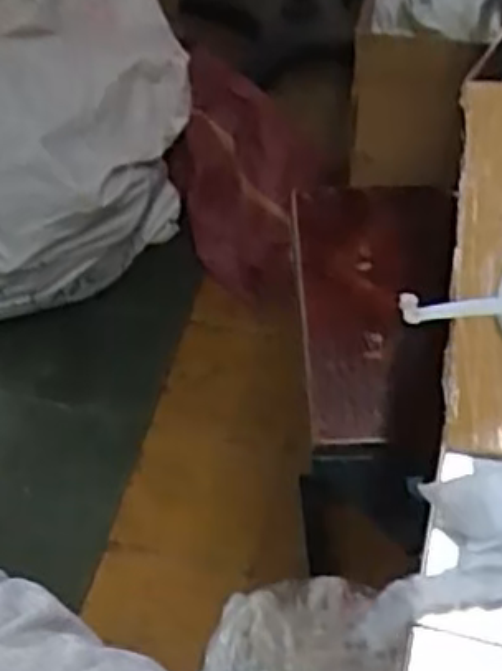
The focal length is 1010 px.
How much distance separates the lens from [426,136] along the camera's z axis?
143.6 cm

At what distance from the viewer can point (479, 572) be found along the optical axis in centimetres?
48.4

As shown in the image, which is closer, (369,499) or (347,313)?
(347,313)

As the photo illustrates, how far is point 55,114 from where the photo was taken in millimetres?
1398

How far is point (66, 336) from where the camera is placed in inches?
62.64

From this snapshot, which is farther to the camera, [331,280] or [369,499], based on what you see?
[369,499]

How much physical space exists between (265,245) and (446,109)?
0.402 metres

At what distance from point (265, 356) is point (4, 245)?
0.451 metres

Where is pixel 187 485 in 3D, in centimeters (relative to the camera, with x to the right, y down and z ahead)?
(-9.1, 21.4, 143.2)

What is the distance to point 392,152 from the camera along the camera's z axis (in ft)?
4.884

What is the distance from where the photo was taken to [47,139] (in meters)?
1.392

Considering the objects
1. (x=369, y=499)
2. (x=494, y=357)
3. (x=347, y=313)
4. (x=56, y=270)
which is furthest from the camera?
(x=56, y=270)

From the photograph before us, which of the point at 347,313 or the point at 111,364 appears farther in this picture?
the point at 111,364

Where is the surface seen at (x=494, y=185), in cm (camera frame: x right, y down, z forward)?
(15.3, -9.4, 65.5)

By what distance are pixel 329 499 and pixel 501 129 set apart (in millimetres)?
773

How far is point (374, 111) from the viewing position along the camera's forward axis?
57.45 inches

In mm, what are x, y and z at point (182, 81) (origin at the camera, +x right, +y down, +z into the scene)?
(-103, -377, 1515)

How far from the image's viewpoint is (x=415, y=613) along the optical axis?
0.484 meters

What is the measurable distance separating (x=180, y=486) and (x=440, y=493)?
3.130 feet

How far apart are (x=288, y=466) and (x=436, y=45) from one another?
608mm

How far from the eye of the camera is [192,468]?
1.456 m

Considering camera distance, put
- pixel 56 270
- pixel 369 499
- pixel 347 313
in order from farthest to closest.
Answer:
pixel 56 270 > pixel 369 499 > pixel 347 313

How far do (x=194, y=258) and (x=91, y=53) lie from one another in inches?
15.40
